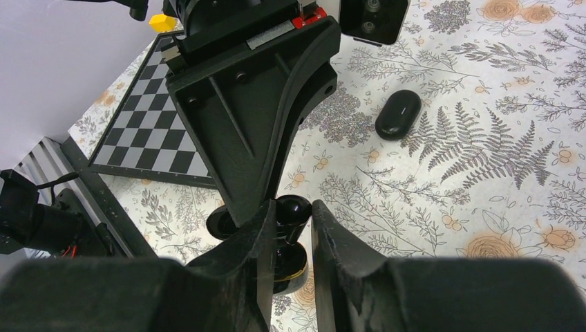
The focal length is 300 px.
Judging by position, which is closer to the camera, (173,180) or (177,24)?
(173,180)

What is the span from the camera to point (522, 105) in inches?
12.36

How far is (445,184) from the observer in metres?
0.309

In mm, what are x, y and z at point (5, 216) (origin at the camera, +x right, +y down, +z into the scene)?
(-349, 56, 356)

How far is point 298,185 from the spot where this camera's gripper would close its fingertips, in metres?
0.221

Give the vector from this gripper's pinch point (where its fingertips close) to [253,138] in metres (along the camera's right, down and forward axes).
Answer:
(-0.022, -0.035, 0.013)

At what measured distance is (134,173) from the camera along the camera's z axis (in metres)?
0.458

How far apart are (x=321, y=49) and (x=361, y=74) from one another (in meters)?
0.260

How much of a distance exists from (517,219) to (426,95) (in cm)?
16.8

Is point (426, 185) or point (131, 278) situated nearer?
point (131, 278)

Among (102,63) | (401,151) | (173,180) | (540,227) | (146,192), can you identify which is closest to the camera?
(540,227)

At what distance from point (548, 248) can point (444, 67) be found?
227mm

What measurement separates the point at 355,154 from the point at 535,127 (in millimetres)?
183

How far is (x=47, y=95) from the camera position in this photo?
0.613 m

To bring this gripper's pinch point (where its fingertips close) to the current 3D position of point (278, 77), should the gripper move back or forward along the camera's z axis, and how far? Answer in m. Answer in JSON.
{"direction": "forward", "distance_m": 0.020}

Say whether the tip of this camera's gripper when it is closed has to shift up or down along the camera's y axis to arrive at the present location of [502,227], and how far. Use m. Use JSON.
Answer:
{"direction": "down", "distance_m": 0.036}

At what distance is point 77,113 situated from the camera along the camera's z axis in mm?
666

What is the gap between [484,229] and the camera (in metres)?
0.278

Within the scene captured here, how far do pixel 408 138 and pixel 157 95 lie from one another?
428 millimetres

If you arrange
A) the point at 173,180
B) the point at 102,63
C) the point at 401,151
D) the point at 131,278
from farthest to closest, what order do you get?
the point at 102,63 → the point at 173,180 → the point at 401,151 → the point at 131,278

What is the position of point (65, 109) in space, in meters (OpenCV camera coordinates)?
(-0.504, -0.131, 0.648)

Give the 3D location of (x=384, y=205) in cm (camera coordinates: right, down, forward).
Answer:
(9.5, 3.8, 32.1)

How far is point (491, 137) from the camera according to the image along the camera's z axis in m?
0.311

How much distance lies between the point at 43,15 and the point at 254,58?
0.629 meters

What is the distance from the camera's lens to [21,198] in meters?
0.384

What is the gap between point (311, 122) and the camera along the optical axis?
0.404m

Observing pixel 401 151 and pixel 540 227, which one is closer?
pixel 540 227
